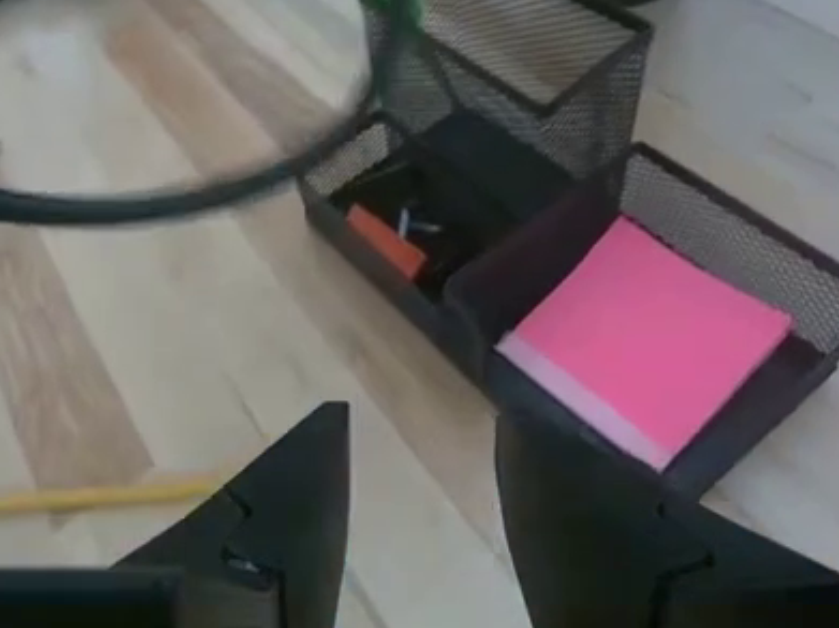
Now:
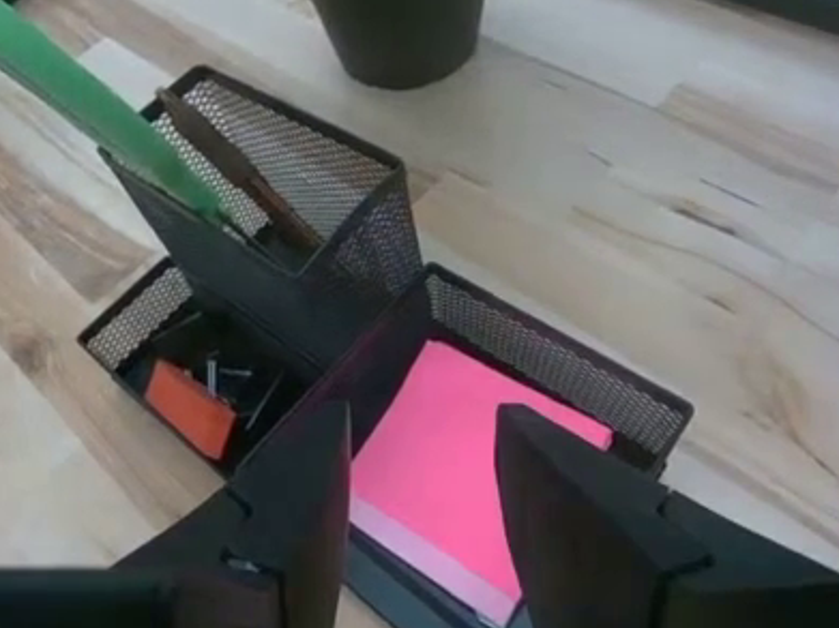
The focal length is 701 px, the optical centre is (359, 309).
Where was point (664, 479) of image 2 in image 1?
[830, 383]
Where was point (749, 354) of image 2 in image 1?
out of view
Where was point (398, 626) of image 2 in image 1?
hidden
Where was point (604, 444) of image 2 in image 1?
[783, 333]
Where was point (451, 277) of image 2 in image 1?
[658, 157]
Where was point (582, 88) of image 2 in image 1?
[792, 27]
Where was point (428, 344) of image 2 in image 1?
[618, 221]
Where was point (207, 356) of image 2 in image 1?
[402, 204]
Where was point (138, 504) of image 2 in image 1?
[318, 326]
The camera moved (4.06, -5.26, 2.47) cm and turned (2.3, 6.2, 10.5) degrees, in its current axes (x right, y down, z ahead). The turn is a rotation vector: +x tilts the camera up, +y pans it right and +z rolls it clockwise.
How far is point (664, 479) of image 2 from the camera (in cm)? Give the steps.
In image 1: (830, 383)
Lens distortion: small
Corrected for the turn = (830, 383) rotated by (-2.3, -6.2, -10.5) degrees = (736, 331)
Parallax in y = 331 - 479 = -148 px
Pixels from centre = 331 - 309 = 22 px
Depth = (focal length * move down - pixels from centre * move ahead) / parallax = (701 * (-5.26) - 22 * 2.47) / (-148) = (-3687.26 - 54.34) / (-148) = -3741.6 / (-148) = 25.3 cm
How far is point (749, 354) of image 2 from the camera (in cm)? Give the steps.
In image 1: out of view, so can't triangulate
Estimated depth ~ 27.3 cm
